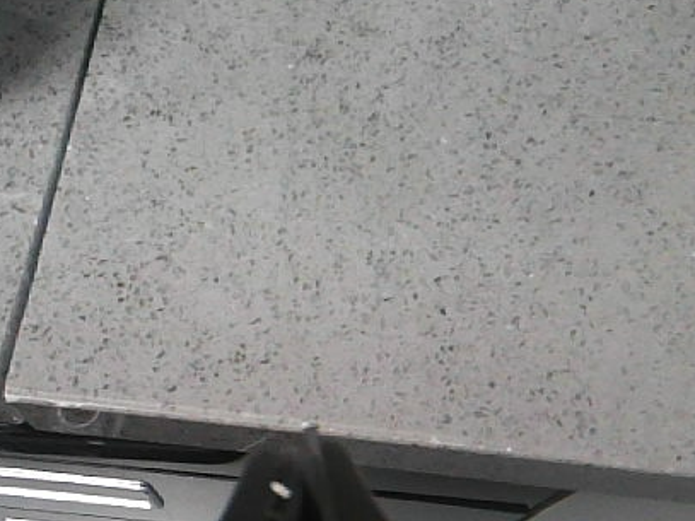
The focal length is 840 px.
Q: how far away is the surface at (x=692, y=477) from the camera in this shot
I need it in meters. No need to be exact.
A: Its depth is about 0.26 m.
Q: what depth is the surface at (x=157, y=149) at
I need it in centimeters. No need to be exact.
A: Maybe 30 cm.
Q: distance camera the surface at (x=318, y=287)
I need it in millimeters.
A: 279 mm or so.
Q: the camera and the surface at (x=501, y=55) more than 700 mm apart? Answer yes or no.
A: no
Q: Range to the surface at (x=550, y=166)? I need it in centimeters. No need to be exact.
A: 31 cm from the camera.
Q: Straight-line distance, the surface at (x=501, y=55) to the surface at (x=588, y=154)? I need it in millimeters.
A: ~51 mm
